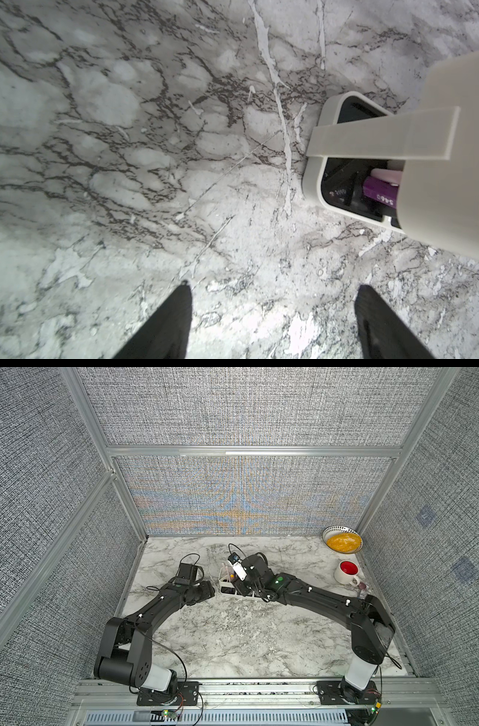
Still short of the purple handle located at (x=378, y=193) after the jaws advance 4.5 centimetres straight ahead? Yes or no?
yes
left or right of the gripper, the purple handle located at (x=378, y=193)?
right
